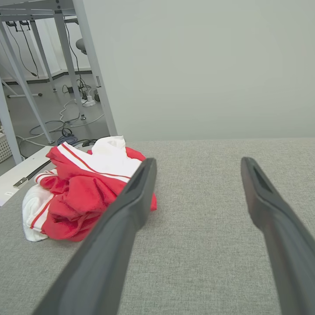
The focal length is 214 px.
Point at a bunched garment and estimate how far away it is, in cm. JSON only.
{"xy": [85, 192], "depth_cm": 24.8}
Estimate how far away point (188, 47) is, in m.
0.59
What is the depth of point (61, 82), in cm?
247.2
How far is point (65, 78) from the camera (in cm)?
262.7
